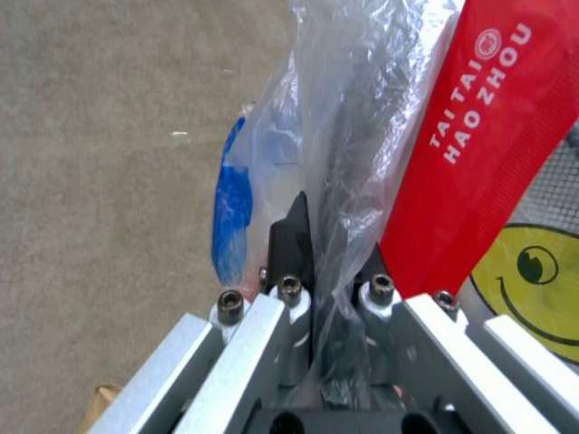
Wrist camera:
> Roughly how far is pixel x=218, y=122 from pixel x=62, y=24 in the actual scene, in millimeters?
403 mm or so.
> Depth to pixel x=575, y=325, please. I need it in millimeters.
Approximately 207 mm.
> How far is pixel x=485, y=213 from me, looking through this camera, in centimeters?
I'd estimate 13.3 cm.
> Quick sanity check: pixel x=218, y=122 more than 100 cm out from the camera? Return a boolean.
False
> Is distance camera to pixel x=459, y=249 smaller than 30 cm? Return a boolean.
True
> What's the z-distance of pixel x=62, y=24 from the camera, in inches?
That's 27.6 in.
